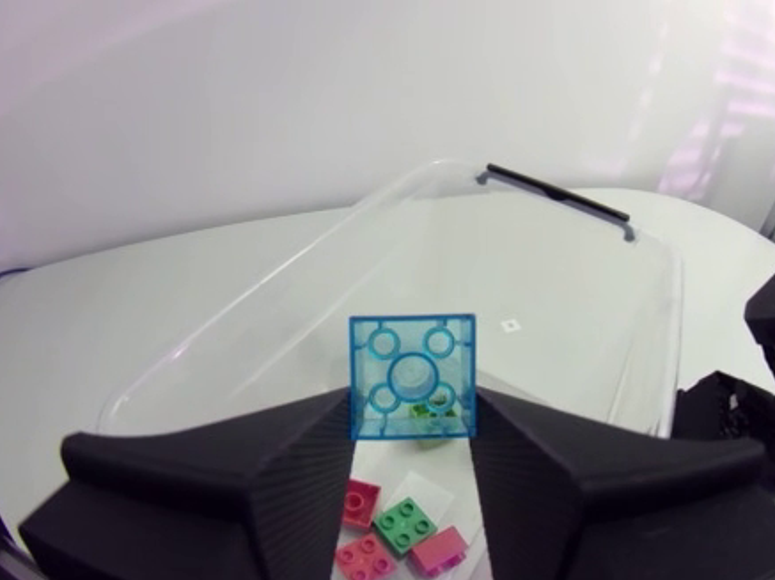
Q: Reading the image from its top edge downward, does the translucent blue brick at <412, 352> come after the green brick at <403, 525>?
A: no
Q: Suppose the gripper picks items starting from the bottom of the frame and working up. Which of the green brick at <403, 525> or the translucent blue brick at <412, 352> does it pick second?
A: the translucent blue brick
